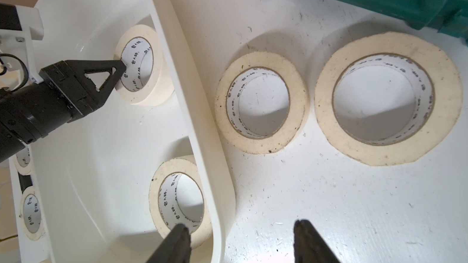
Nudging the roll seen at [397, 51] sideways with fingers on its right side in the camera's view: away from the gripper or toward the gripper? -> toward the gripper
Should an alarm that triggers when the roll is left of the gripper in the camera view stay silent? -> yes
